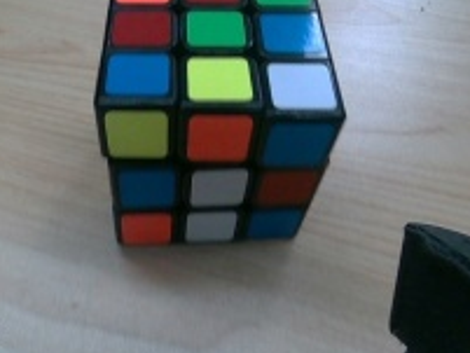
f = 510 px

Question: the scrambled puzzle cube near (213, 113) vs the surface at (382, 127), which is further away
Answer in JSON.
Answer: {"value": "surface at (382, 127)"}

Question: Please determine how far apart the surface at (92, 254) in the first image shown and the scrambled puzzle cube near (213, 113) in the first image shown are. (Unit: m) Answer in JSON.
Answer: {"value_m": 0.065}

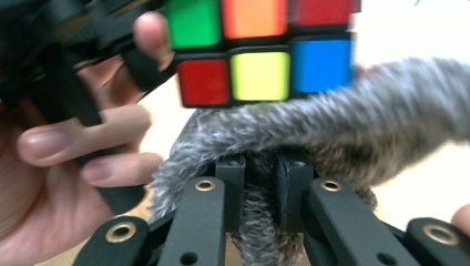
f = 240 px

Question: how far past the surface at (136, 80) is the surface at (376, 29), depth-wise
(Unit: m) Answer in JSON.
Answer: {"value_m": 0.220}

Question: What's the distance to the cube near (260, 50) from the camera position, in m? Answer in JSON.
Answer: {"value_m": 0.094}

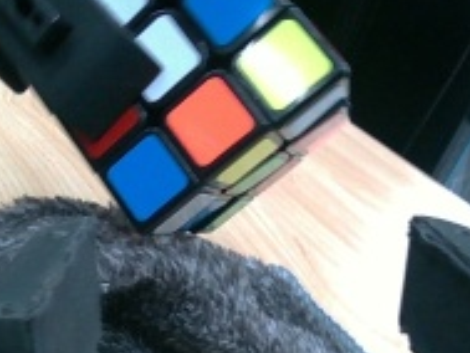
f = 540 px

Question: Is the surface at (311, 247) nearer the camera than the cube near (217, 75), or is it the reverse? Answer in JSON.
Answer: {"value": "cube near (217, 75)"}

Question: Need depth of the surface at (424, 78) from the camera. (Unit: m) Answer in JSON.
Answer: {"value_m": 1.376}

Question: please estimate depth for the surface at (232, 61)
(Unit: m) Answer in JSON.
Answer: {"value_m": 0.117}

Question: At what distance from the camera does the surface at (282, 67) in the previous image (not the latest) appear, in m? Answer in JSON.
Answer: {"value_m": 0.095}

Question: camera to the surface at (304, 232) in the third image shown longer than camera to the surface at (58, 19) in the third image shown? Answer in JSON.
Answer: {"value": true}

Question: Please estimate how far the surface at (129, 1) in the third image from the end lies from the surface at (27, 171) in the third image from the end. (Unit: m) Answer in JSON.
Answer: {"value_m": 0.071}

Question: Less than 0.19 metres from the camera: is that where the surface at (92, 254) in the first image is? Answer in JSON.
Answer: {"value": true}

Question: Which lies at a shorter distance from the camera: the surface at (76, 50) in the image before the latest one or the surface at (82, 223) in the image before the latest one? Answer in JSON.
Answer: {"value": "surface at (76, 50) in the image before the latest one"}

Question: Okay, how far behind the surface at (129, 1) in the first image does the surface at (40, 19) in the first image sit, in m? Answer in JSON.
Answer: {"value_m": 0.087}

